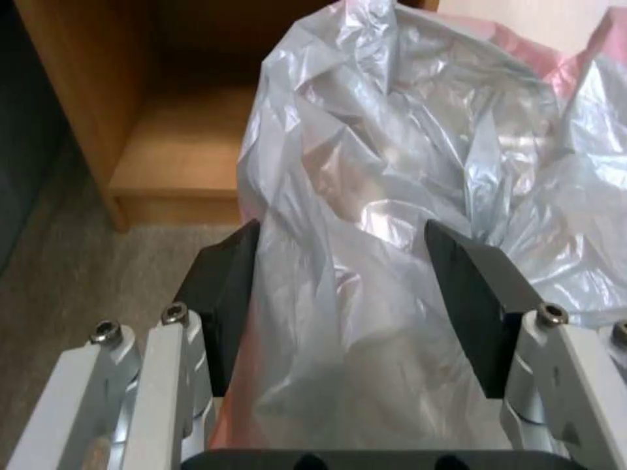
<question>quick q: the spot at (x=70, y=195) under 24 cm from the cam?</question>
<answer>no</answer>
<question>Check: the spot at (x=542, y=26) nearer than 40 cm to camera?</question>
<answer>no</answer>
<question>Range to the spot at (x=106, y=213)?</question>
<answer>47.7 cm</answer>
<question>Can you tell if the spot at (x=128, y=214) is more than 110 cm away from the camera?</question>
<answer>no</answer>
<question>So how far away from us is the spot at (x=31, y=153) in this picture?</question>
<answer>46.0 cm</answer>
